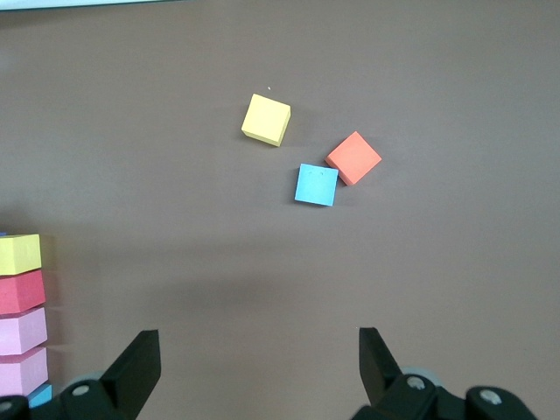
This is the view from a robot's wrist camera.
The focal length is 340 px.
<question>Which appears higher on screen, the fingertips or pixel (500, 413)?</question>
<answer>the fingertips</answer>
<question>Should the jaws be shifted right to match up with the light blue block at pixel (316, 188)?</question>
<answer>yes</answer>
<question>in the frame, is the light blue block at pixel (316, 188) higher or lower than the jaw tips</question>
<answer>higher</answer>
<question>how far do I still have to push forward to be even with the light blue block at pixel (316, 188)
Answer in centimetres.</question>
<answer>38.3 centimetres</answer>
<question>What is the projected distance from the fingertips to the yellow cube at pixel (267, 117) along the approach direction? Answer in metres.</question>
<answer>0.394 metres</answer>
